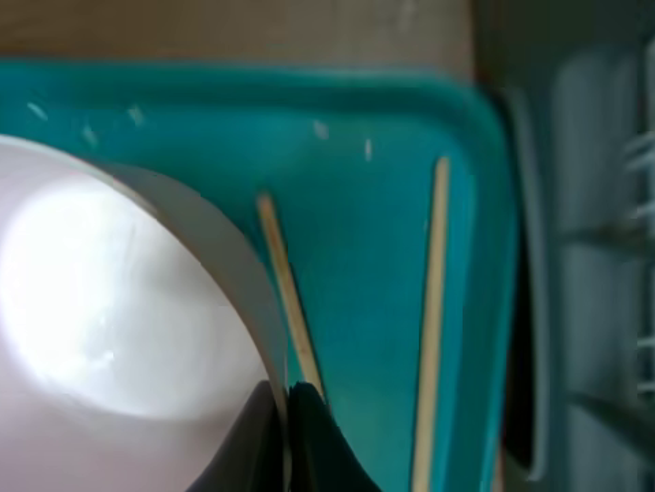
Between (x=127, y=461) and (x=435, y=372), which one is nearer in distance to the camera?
(x=127, y=461)

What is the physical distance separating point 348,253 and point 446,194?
5.0 cm

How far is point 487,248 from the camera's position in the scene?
7.77 inches

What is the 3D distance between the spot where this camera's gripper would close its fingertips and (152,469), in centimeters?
7.6

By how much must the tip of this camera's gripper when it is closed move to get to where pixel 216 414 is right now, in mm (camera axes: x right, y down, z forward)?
(-27, 21, 48)

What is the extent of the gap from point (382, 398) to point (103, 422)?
12.4 cm

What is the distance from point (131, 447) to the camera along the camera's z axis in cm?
14.1

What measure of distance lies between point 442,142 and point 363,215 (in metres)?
0.046

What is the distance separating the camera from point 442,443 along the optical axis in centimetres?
21.4

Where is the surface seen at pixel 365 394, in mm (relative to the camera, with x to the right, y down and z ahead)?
(17, 70, 212)

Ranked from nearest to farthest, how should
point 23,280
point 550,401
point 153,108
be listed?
point 23,280, point 550,401, point 153,108

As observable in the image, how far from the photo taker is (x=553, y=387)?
16.1 cm

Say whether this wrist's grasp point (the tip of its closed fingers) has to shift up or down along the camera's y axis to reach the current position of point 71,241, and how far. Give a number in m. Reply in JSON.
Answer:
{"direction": "up", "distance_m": 0.036}

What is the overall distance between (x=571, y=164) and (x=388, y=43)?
0.097m

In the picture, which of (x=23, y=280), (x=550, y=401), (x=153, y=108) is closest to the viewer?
(x=23, y=280)

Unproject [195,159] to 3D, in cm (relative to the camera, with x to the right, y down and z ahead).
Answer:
(-6.0, -4.0, 19.8)

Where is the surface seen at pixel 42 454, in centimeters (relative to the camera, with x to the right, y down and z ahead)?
(-9.0, 6.6, 13.1)

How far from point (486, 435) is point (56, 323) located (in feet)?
0.590

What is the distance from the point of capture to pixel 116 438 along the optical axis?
0.142m

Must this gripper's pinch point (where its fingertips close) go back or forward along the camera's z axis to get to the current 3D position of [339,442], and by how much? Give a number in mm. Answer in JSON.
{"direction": "back", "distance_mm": 28}

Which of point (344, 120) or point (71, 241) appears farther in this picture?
point (344, 120)

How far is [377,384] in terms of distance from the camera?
0.694 ft

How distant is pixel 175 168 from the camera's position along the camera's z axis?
198mm

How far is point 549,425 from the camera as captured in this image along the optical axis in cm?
16.6

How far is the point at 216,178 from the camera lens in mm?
199
